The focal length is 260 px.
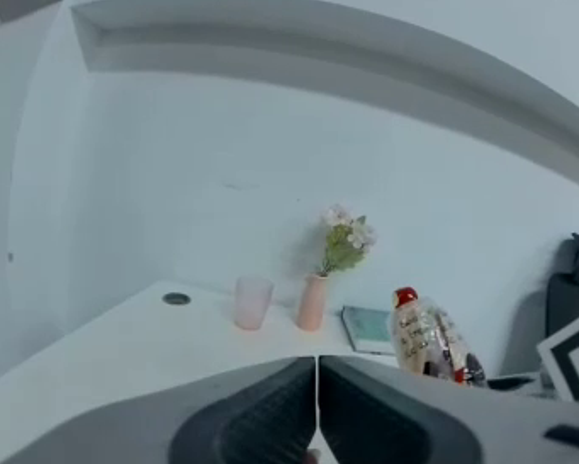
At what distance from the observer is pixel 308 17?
501 millimetres

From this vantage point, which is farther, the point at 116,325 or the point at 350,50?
the point at 350,50

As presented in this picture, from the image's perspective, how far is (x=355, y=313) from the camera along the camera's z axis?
0.61 metres

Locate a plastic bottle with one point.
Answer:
[420, 333]

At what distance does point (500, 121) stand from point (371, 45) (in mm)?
438

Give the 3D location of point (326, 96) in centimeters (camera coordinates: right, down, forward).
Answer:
(9.3, -35.2, 60.8)

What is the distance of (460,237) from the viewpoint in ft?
2.05

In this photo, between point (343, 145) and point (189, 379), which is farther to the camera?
point (343, 145)

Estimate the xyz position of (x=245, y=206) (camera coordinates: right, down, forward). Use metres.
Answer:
(-0.115, -0.066, 0.659)

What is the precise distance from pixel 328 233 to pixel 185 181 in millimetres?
407

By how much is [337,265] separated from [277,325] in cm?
19.1

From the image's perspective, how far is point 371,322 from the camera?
0.58 metres

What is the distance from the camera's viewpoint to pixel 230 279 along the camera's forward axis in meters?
0.69

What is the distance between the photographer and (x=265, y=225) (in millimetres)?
662

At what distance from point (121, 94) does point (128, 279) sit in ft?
1.83

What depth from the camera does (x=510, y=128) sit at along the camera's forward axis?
0.57 m

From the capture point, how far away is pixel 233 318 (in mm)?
557
